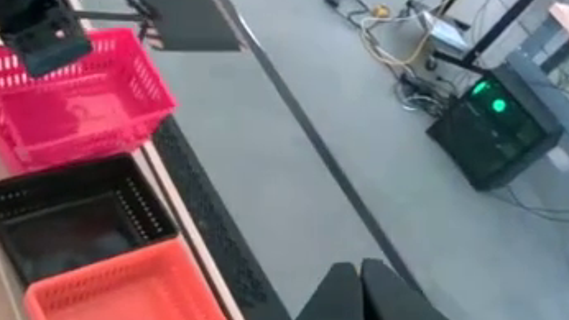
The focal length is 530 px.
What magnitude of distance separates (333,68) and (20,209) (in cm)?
247.3

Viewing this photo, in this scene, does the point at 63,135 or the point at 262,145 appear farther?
the point at 262,145

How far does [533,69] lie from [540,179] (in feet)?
2.404

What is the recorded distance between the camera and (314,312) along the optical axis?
3.08 inches

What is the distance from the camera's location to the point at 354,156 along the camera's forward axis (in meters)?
2.487

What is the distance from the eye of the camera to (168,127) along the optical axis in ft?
3.919

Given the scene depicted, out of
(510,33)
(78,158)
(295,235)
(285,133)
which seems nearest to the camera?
(78,158)

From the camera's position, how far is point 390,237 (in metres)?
2.254

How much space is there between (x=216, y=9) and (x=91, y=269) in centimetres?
236.2

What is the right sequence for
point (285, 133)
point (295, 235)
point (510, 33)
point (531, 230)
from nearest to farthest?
1. point (295, 235)
2. point (285, 133)
3. point (531, 230)
4. point (510, 33)

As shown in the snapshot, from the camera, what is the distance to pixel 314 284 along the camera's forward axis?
1.876 metres

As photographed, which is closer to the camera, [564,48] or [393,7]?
[564,48]

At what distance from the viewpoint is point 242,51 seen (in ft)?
8.423

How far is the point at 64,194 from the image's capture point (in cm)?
56.5

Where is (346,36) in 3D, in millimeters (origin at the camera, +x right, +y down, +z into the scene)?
(368, -727, 3196)

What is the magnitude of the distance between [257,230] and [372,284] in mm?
1831

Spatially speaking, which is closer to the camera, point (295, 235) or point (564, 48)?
point (295, 235)

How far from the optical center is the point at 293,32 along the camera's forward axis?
2924 mm

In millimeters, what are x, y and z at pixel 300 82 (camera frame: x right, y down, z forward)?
(79, -375, 2642)

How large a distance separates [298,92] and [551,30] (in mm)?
1441

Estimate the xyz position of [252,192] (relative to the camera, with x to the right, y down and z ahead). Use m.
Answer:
(-0.119, 0.126, 2.008)

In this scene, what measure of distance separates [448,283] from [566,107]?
1.220 meters

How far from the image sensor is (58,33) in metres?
0.449
